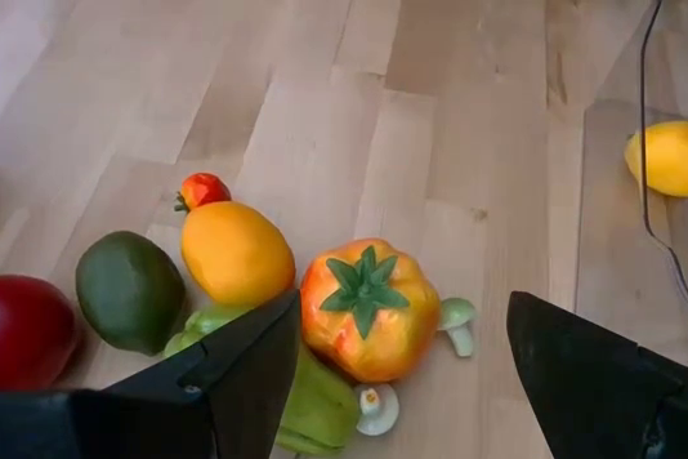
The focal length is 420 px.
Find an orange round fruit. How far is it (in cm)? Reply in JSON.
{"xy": [236, 252], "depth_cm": 23.1}
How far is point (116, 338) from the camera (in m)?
0.224
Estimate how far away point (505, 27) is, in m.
0.398
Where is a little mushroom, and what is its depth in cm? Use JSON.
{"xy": [458, 308], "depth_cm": 25.6}
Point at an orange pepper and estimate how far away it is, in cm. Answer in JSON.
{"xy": [369, 294], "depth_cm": 21.7}
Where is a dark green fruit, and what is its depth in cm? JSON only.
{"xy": [130, 292], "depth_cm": 22.7}
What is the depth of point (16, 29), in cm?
35.2
